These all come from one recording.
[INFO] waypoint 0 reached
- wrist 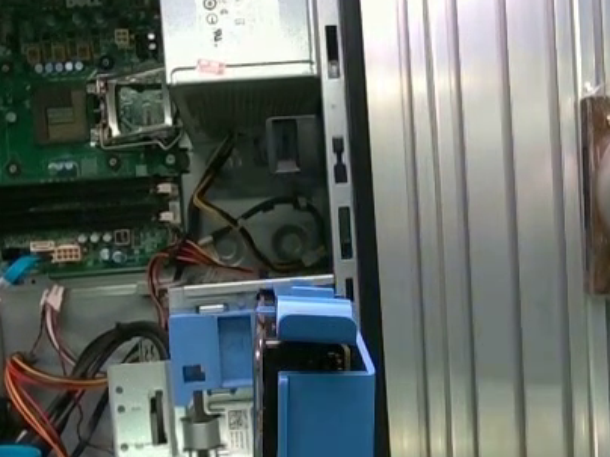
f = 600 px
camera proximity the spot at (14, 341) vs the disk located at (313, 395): The disk located at (313, 395)
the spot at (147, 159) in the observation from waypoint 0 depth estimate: 44cm
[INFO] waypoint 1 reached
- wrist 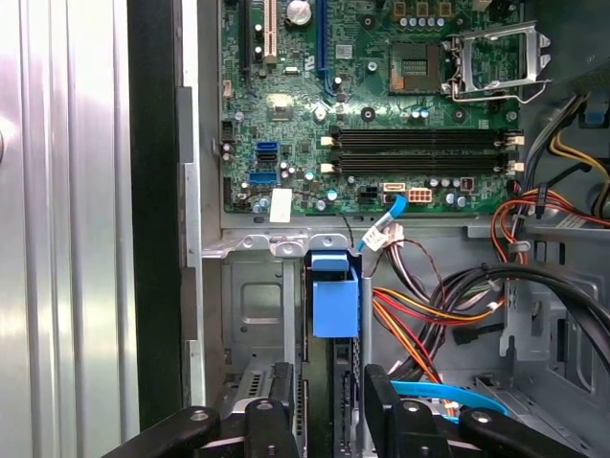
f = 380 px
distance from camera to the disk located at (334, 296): 17cm
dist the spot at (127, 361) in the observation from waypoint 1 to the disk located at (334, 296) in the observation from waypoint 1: 25cm
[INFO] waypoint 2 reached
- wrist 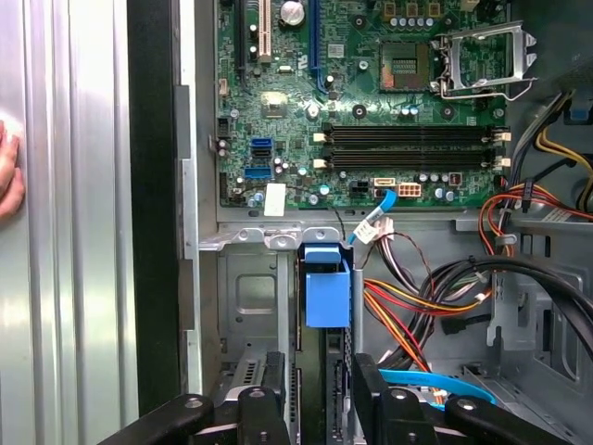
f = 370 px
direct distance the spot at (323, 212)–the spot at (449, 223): 11cm
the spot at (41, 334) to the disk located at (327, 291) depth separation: 16cm
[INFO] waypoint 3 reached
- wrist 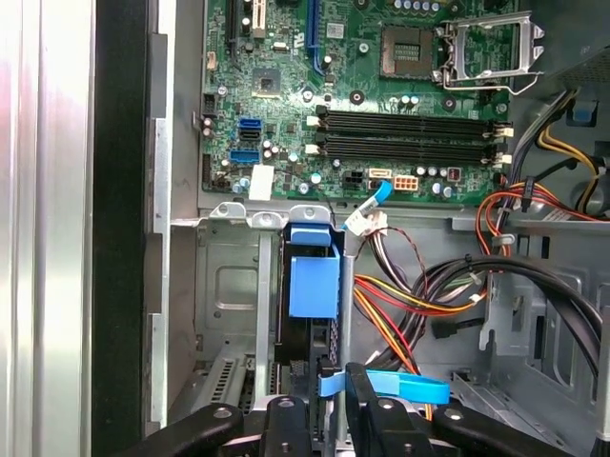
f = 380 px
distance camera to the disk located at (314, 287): 16cm
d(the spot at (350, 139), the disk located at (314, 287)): 17cm
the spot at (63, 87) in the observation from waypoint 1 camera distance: 33cm
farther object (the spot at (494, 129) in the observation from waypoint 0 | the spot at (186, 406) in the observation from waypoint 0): The spot at (494, 129) in the observation from waypoint 0
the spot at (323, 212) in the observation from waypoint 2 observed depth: 32cm
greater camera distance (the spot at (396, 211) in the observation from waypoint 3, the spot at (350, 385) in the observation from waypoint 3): The spot at (396, 211) in the observation from waypoint 3
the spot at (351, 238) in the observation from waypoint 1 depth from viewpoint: 32cm
